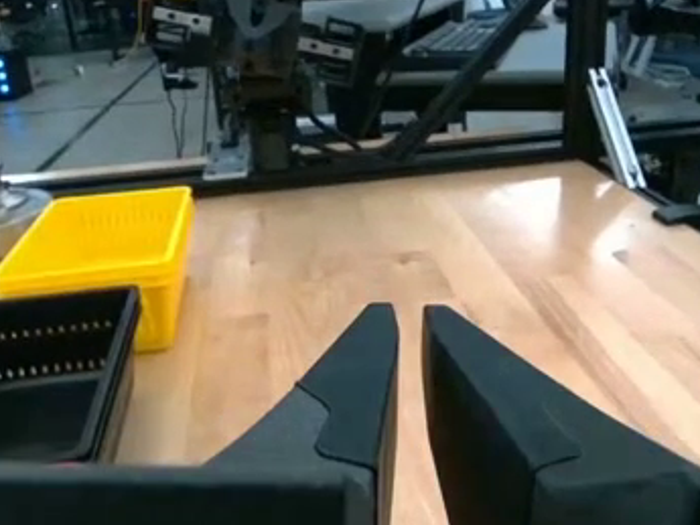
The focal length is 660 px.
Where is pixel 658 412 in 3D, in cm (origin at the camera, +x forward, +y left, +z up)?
(36.5, -16.9, -8.2)

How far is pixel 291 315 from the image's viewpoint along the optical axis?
0.49 meters

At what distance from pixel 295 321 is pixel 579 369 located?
0.20m

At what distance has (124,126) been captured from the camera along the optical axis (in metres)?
4.66

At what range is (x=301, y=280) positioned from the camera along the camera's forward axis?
54.1cm

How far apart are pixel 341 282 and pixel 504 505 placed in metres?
0.47

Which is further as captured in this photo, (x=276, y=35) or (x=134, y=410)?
(x=276, y=35)

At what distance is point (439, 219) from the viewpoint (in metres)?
0.64

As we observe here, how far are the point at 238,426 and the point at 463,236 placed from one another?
303mm

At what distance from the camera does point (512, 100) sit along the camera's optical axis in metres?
0.99

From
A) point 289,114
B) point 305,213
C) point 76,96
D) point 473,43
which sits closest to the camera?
point 305,213

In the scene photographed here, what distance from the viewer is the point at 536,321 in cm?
46.1

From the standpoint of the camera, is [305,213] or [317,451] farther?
[305,213]

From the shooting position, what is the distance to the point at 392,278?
534mm

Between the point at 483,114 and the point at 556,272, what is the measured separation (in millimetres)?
534

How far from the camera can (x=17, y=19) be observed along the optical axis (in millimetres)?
5144

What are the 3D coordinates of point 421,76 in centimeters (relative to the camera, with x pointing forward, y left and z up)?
(101.4, -11.1, 29.2)

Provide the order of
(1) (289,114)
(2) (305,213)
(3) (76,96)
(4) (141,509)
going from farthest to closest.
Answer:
1. (3) (76,96)
2. (1) (289,114)
3. (2) (305,213)
4. (4) (141,509)

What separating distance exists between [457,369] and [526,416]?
1.4 cm

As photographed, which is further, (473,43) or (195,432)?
(473,43)

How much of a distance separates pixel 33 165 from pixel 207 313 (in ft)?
12.90

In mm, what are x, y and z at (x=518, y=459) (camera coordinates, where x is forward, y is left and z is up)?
(63, -16, -18)

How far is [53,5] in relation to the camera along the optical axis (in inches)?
200.72
